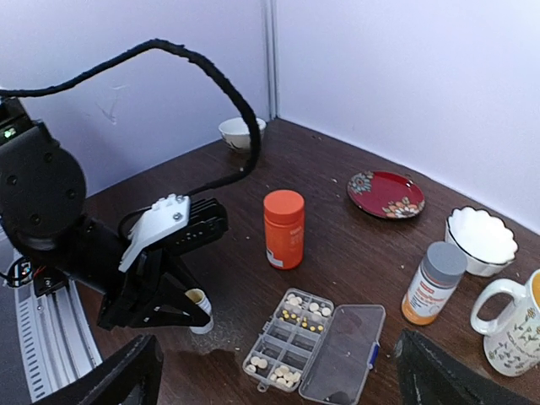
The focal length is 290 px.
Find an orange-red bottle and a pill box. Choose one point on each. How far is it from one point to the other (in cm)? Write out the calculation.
Orange-red bottle: at (283, 204), depth ~ 36.1 cm
Pill box: at (332, 356), depth ~ 28.3 cm
Offset in the image plane ~ 17.7 cm
Depth offset = 36.1 - 28.3 = 7.8 cm
Total distance = sqrt(offset in the image plane**2 + depth offset**2) = sqrt(17.7**2 + 7.8**2) = 19.3 cm
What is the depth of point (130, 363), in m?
0.072
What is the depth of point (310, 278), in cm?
39.5
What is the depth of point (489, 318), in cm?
30.4
